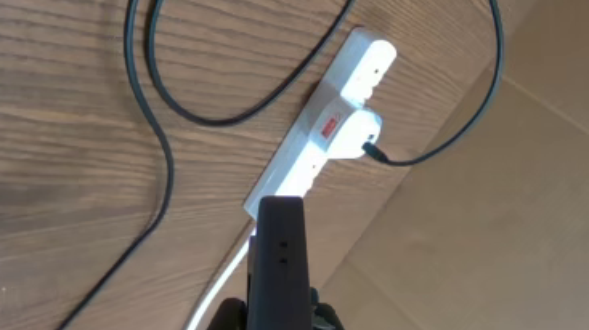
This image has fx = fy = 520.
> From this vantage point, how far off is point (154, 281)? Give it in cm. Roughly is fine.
around 49cm
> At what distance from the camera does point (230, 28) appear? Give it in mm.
around 340mm
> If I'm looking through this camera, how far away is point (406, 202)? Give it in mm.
around 854mm
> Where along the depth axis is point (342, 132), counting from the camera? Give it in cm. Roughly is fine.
around 44cm
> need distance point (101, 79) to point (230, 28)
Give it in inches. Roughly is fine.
around 4in
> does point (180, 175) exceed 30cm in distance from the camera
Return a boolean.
true
